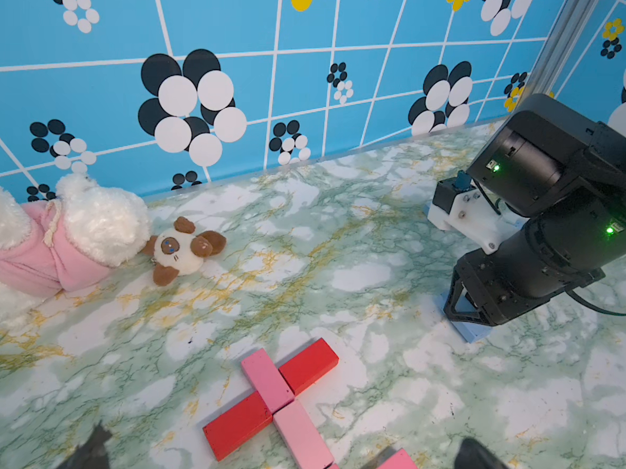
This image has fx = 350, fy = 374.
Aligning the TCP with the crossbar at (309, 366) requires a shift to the right.
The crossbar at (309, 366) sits 37.9cm from the camera.
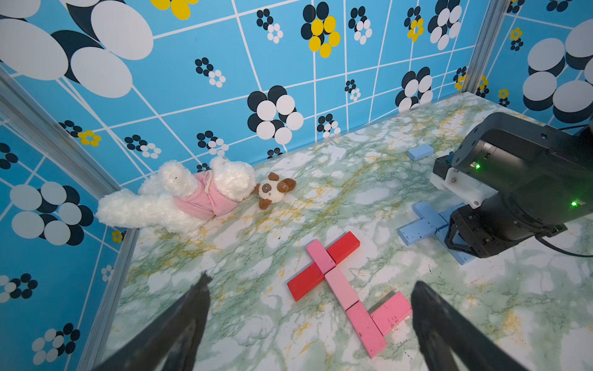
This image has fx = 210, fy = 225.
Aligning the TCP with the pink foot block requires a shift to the right.
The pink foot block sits 31.4cm from the camera.
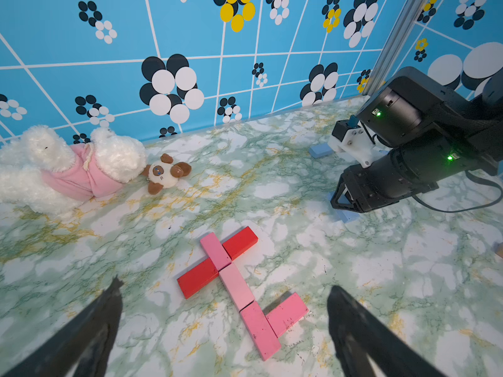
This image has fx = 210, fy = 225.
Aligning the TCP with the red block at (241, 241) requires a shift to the right.
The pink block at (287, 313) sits 31.1cm from the camera.
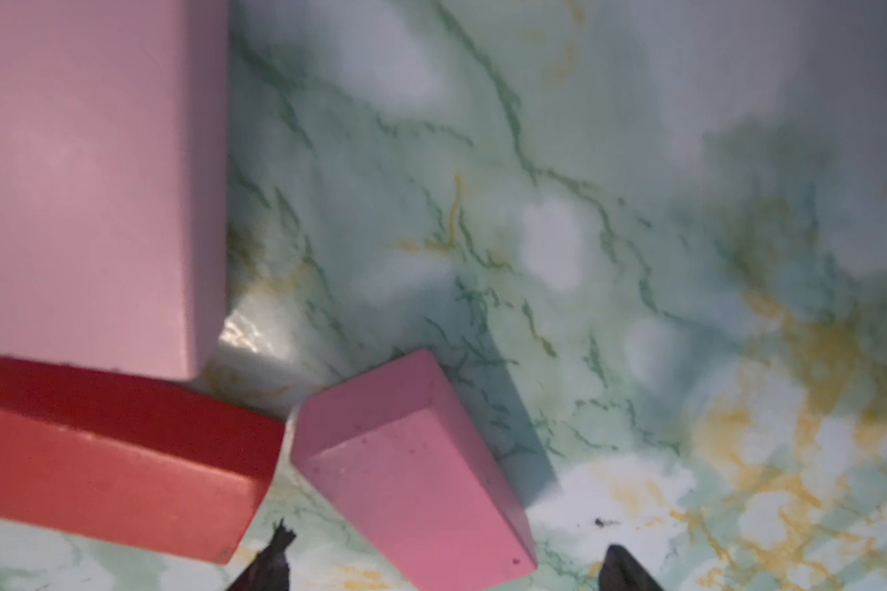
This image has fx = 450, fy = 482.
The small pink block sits 8.2cm from the camera.
